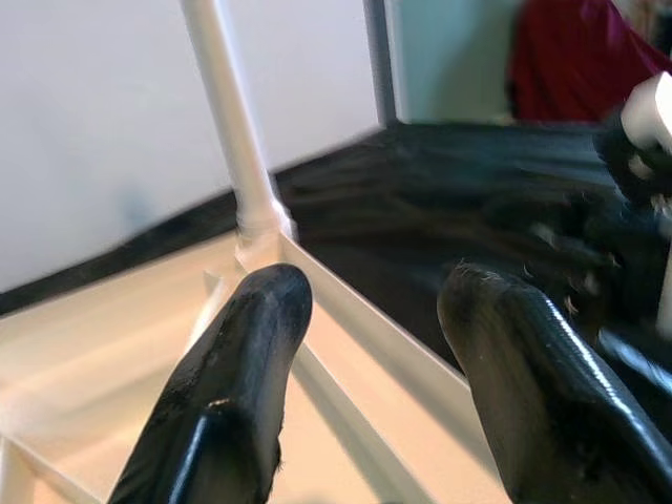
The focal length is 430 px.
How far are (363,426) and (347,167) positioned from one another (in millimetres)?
603

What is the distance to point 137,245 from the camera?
22.45 inches

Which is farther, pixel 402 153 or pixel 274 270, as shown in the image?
pixel 402 153

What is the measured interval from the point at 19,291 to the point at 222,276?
0.286 meters

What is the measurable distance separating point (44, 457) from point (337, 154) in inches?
27.21

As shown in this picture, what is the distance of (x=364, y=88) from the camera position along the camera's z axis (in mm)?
924

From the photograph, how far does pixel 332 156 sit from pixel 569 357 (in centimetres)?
79.4

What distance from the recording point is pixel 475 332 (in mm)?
83

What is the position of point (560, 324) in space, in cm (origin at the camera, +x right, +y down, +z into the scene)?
(3.6, 1.1, 6.7)

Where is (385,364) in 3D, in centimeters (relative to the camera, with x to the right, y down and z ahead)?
(3.1, 6.8, 26.2)

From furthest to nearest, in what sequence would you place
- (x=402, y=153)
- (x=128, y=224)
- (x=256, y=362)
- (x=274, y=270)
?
(x=402, y=153)
(x=128, y=224)
(x=274, y=270)
(x=256, y=362)

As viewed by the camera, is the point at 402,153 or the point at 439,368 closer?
the point at 439,368

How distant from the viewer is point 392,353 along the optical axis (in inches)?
10.44

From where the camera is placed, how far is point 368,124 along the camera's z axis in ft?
3.111

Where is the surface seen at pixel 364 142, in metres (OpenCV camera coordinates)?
(0.059, -0.235, 0.878)

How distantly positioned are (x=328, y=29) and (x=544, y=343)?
906 mm

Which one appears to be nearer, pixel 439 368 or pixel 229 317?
pixel 229 317

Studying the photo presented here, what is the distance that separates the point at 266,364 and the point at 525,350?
0.040 m

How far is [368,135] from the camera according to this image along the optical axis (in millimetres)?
913

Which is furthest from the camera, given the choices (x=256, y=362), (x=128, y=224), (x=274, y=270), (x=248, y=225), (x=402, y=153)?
(x=402, y=153)

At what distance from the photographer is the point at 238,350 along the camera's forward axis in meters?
0.065

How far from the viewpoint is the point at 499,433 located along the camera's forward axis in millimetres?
74

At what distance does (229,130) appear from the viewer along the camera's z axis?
0.391m
